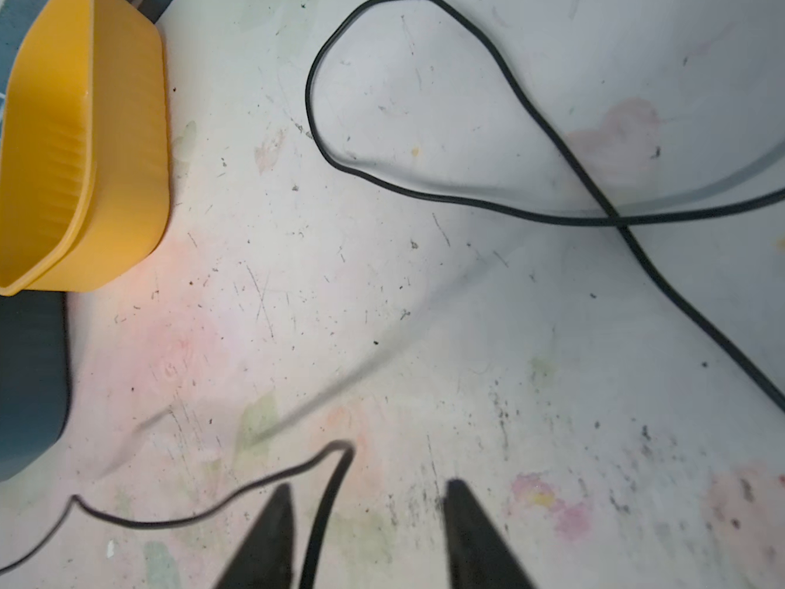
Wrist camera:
In the photo, the yellow tub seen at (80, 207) is found to the left of the gripper.
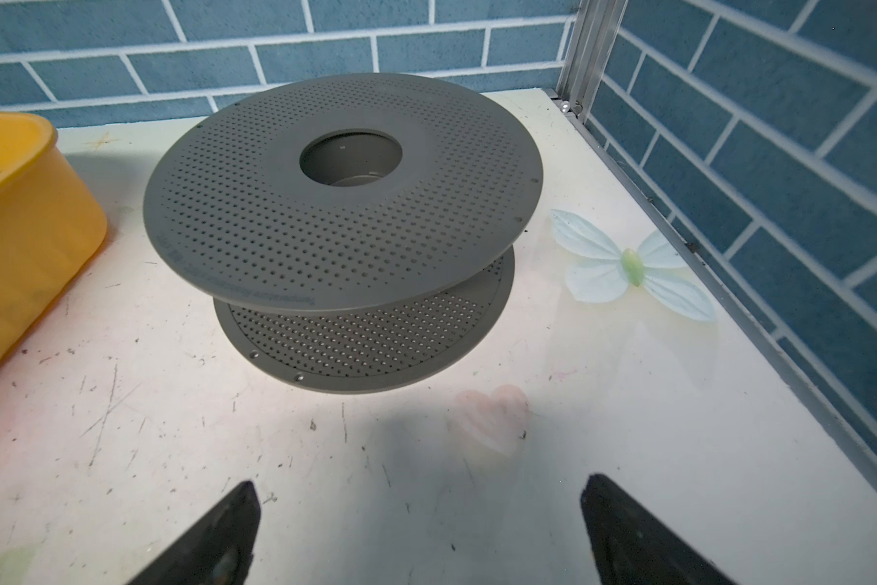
In the photo, the yellow tub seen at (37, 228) is found to the left of the gripper.
